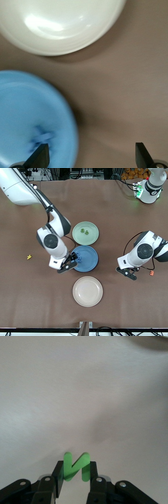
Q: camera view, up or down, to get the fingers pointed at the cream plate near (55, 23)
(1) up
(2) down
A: (1) up
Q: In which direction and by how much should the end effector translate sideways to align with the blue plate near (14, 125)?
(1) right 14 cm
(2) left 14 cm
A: (2) left 14 cm
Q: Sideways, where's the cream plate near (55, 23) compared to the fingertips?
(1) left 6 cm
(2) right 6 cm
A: (1) left 6 cm
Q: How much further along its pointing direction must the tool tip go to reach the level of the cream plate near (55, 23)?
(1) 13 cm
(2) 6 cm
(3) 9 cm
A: (3) 9 cm
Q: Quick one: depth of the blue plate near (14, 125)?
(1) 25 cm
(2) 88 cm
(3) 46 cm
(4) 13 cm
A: (1) 25 cm
